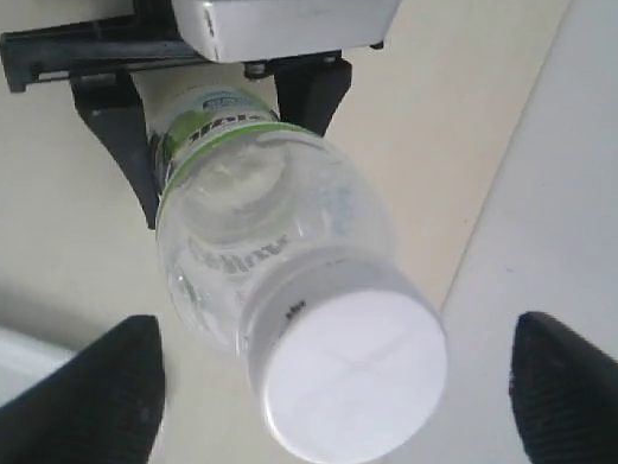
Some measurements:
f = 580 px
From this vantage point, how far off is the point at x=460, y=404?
Approx. 0.420 m
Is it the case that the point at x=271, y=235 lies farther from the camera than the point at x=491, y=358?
No
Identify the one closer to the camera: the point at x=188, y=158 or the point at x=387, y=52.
The point at x=188, y=158
